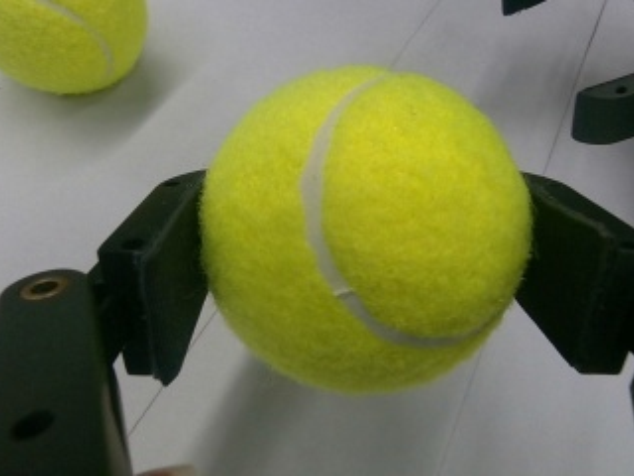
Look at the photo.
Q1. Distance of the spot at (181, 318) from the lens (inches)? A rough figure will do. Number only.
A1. 3

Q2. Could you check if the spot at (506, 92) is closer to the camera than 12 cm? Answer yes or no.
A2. No

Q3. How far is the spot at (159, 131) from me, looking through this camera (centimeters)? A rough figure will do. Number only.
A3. 19

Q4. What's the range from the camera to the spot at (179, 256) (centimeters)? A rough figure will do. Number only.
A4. 9

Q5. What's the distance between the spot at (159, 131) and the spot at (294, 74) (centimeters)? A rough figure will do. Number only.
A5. 7

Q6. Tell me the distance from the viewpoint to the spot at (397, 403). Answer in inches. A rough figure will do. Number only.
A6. 6

